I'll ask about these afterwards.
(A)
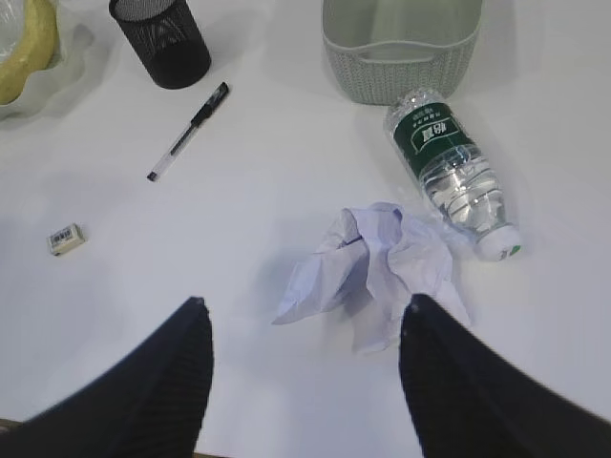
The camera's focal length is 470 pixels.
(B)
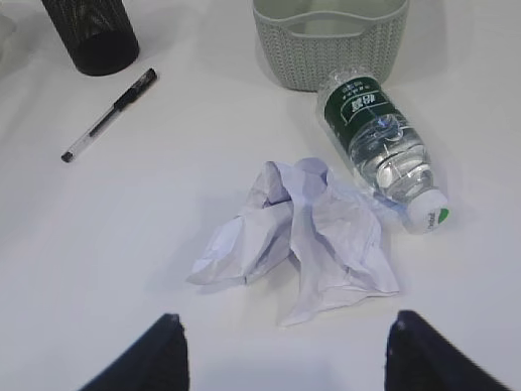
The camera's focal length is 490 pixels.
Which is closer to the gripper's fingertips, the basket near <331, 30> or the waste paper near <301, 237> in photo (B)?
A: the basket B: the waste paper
B

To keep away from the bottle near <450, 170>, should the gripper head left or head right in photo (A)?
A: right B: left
B

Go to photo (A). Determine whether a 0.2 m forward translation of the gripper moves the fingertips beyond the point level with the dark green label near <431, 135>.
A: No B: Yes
A

